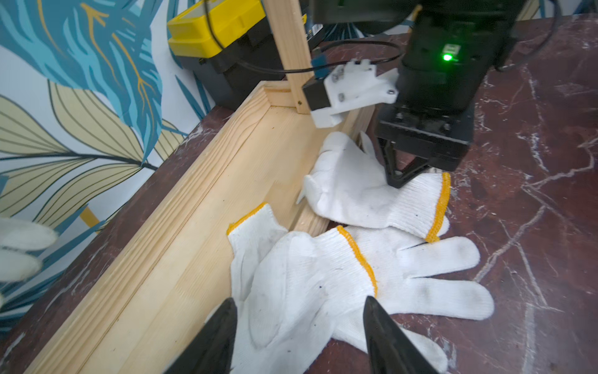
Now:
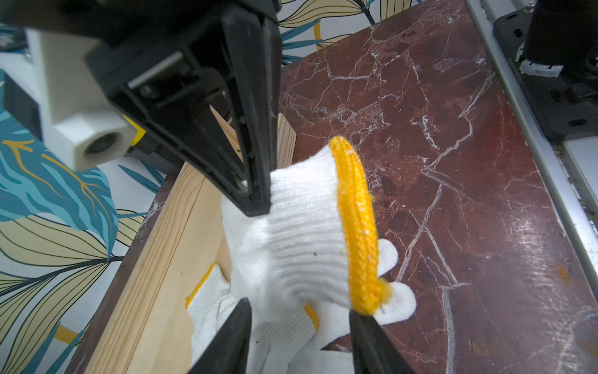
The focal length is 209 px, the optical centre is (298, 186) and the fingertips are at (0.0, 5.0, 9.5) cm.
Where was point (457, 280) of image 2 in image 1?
[546, 302]
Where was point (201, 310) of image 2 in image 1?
[245, 241]
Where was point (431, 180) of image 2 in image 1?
[532, 198]
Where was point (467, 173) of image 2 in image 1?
[579, 205]
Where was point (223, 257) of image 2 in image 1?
[273, 200]
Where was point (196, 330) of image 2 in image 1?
[238, 257]
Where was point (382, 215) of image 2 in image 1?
[466, 215]
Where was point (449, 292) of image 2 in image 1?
[535, 311]
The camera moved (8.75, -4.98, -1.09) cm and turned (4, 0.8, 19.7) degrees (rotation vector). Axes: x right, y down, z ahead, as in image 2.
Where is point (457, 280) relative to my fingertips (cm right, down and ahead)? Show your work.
Match in image 1: (546, 302)
Lens distortion: small
With the camera's turn undone = (546, 302) rotated by (-4, -0.8, -19.7) degrees = (573, 227)
Parallax in x = 573 − 457 = 116 px
Pixels from centre = 573 − 298 = 275 px
Depth = (focal length × move right − pixels from centre × move ahead) ÷ parallax = (209 × 8.75 − 275 × (-1.09)) ÷ 116 = (1828.75 − (-299.75)) ÷ 116 = 2128.5 ÷ 116 = 18.3 cm
Right of the camera ≈ 13.9 cm
Down from the camera ≈ 7.7 cm
From the fingertips = (right, down, depth) − fingertips = (13.9, 7.7, 18.3) − (0.0, 5.0, 9.5) = (13.9, 2.7, 8.8) cm
If I closed now, would that point be between the fingertips? no
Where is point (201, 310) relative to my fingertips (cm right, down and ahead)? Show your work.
Match in image 1: (245, 241)
Lens distortion: small
With the camera's turn undone = (245, 241) rotated by (-4, -0.8, -19.7) degrees = (265, 273)
Parallax in x = 265 − 201 = 64 px
Pixels from centre = 265 − 298 = -33 px
Depth = (focal length × move right − pixels from centre × move ahead) ÷ parallax = (209 × 8.75 − (-33) × (-1.09)) ÷ 64 = (1828.75 − 35.97) ÷ 64 = 1792.78 ÷ 64 = 28.0 cm
Right of the camera ≈ -13.0 cm
Down from the camera ≈ 15.7 cm
From the fingertips = (right, down, depth) − fingertips = (-13.0, 15.7, 28.0) − (0.0, 5.0, 9.5) = (-13.0, 10.7, 18.5) cm
If I closed now, would that point be between the fingertips? no
